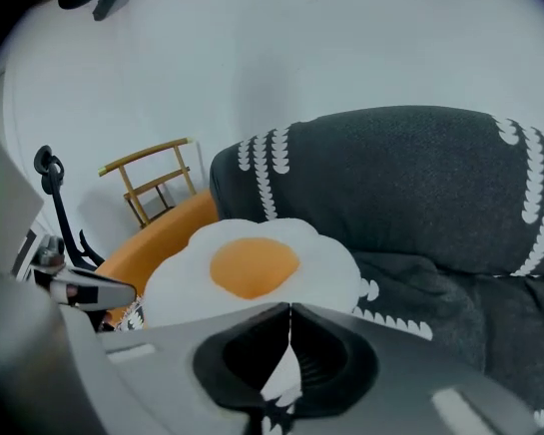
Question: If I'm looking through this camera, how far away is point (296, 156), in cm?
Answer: 32.1 cm

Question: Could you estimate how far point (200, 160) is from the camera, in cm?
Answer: 68.8 cm

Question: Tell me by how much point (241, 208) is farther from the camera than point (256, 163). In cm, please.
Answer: 9.4 cm

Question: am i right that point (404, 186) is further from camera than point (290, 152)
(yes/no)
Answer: No

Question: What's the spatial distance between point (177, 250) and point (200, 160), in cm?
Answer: 44.7 cm

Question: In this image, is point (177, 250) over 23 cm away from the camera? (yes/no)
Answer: Yes

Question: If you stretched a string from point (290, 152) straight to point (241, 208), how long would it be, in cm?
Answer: 25.0 cm

